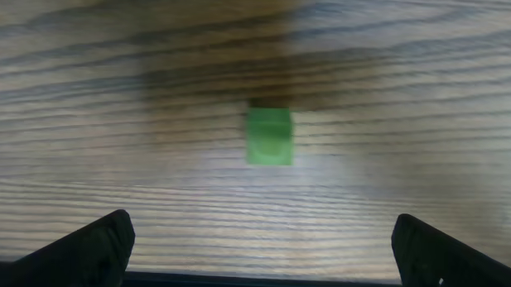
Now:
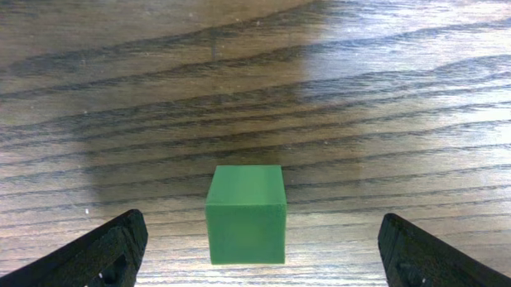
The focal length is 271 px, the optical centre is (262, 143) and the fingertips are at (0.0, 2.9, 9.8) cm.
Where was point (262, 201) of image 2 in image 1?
[279, 123]
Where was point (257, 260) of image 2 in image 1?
[274, 163]
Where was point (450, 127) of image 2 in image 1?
[401, 87]
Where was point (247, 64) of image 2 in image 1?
[273, 41]
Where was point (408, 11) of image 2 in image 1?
[373, 10]
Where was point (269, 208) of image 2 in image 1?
[283, 127]
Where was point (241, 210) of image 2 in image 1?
[266, 127]
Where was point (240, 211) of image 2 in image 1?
[266, 128]
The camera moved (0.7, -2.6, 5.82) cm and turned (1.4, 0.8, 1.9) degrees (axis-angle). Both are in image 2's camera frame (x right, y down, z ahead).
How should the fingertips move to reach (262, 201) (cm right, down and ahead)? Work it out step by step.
Same point in image 1: (279, 123)
Lens distortion: small
With the camera's turn undone = (279, 123) rotated by (-1.4, -0.8, -1.9) degrees = (275, 129)
Parallax in y = 129 - 201 = -72 px
Pixels from centre = 129 - 143 = -14 px
Depth = (focal length × move down - pixels from centre × move ahead) / parallax = (271 × (-2.6) - (-14) × 5.82) / (-72) = (-704.6 - (-81.48)) / (-72) = -623.12 / (-72) = 8.7 cm
Right of the camera = (x - centre x) × depth / focal length = (262 - 262) × 8.7 / 271 = 0.0 cm
Down from the camera = (y - centre y) × depth / focal length = (201 - 143) × 8.7 / 271 = 1.9 cm
Offset = (right, down, depth) - fingertips = (0.0, 1.9, 8.7) - (0.0, 2.9, 9.8) = (0.0, -1.0, -1.1) cm
Between the fingers? maybe
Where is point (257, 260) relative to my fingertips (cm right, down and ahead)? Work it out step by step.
Same point in image 1: (274, 163)
Lens distortion: small
With the camera's turn undone = (274, 163) rotated by (-1.4, -0.8, -1.9) degrees = (271, 169)
Parallax in y = 169 - 260 = -91 px
Pixels from centre = 169 - 143 = 26 px
Depth = (focal length × move down - pixels from centre × move ahead) / parallax = (271 × (-2.6) - 26 × 5.82) / (-91) = (-704.6 - 151.32) / (-91) = -855.92 / (-91) = 9.4 cm
Right of the camera = (x - centre x) × depth / focal length = (257 - 262) × 9.4 / 271 = -0.2 cm
Down from the camera = (y - centre y) × depth / focal length = (260 - 143) × 9.4 / 271 = 4.1 cm
Offset = (right, down, depth) - fingertips = (-0.2, 4.1, 9.4) - (0.0, 2.9, 9.8) = (-0.2, 1.2, -0.4) cm
Between the fingers? yes
